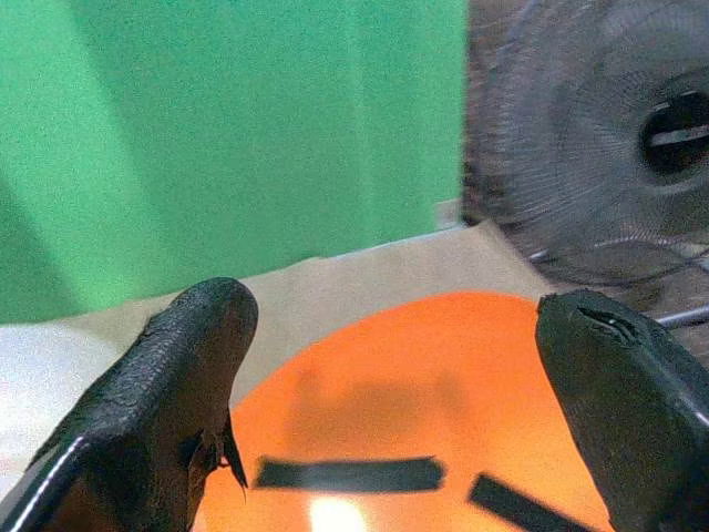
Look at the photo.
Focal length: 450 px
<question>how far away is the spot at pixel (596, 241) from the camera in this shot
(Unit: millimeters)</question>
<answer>614 mm</answer>
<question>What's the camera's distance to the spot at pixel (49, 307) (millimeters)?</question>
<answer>360 mm</answer>
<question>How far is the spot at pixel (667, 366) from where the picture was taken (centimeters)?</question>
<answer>6.8 cm</answer>
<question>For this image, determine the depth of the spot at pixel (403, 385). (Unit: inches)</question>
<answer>10.6 in</answer>
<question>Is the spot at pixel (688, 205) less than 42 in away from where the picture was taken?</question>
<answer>Yep</answer>
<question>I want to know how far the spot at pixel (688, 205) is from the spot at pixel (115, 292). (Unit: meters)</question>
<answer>0.672 m</answer>
